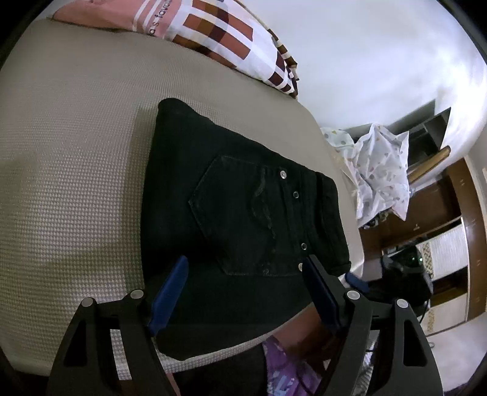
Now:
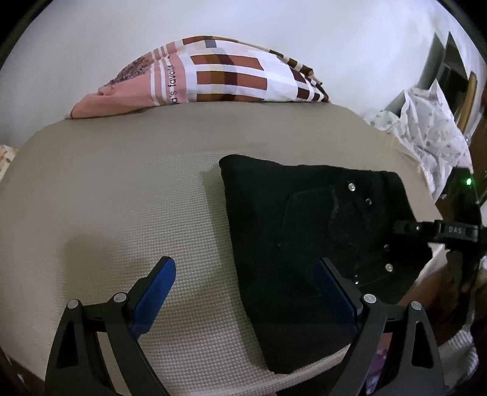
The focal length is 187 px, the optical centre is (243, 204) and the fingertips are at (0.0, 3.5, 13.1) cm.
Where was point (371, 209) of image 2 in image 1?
[297, 202]
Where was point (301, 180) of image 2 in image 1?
[233, 147]
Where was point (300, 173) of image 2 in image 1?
[234, 140]
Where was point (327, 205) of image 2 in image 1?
[253, 181]
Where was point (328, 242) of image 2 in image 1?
[247, 219]
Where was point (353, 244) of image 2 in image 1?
[272, 229]
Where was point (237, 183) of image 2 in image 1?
[168, 126]
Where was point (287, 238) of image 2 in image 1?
[201, 198]
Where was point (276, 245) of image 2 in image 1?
[188, 201]
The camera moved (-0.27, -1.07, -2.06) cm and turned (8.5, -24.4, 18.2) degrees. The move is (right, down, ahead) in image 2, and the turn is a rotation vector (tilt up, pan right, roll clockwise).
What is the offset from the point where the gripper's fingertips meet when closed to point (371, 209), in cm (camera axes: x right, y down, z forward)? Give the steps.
Same point in image 1: (297, 202)
Lens distortion: too large to triangulate
Depth by eye: about 20.0 cm
Right of the camera: about 16.5 cm
Down from the camera: about 0.6 cm
Offset = (right, down, depth) - fingertips = (16.5, 0.6, 20.0) - (0.0, 3.5, 13.1) = (16.5, -2.9, 6.9) cm
Between the fingers? no
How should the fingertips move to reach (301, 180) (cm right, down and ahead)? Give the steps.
Same point in image 1: (233, 147)
Lens distortion: small
Corrected for the turn = (233, 147) rotated by (-8.5, 24.4, -18.2) degrees = (300, 167)
Parallax in y = 167 - 180 = -13 px
Pixels from centre = 167 - 204 = -37 px
Depth = (focal length * move down - pixels from centre * move ahead) / parallax = (187 * (-1.07) - (-37) * (-2.06)) / (-13) = (-200.09 - 76.22) / (-13) = -276.31 / (-13) = 21.3 cm
Right of the camera: about 6.8 cm
Down from the camera: about -2.8 cm
Offset = (right, down, depth) - fingertips = (6.8, -2.8, 21.3) - (0.0, 3.5, 13.1) = (6.8, -6.3, 8.2) cm
Between the fingers? no
